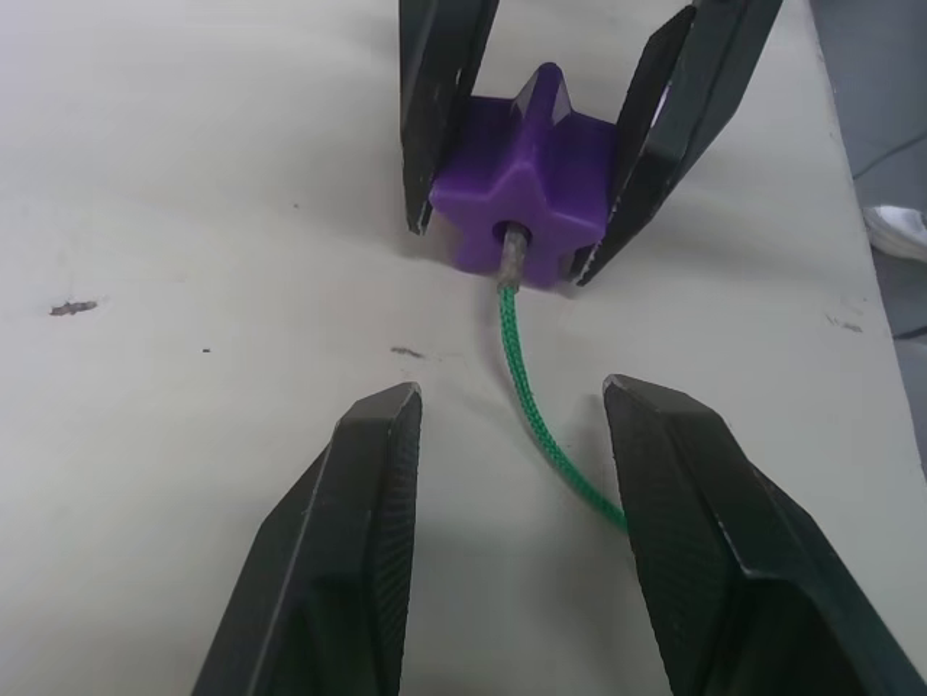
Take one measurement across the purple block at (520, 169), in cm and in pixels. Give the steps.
Real size ≈ 2.9 cm
Edge pixels: (450, 155), (608, 187)
Size in pixels = sqrt((608 - 450)^2 + (187 - 155)^2) = 161 px
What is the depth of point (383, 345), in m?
0.11
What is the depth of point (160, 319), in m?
0.10
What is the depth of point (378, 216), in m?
0.12
